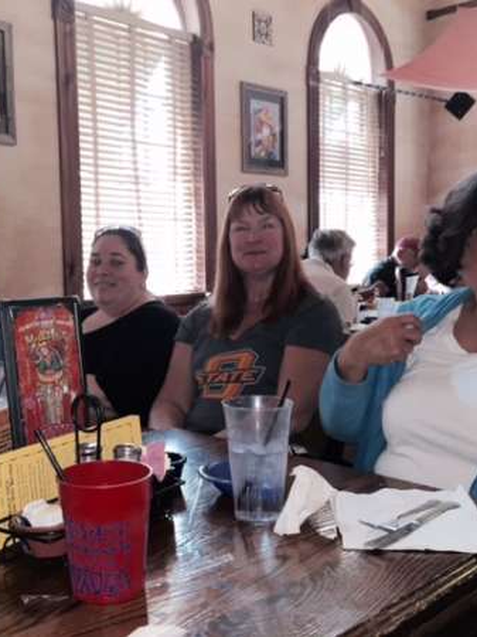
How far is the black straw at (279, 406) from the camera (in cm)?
95.8
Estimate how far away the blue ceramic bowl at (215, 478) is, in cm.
106.4
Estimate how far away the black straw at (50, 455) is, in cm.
81.9
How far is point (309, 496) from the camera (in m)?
0.949
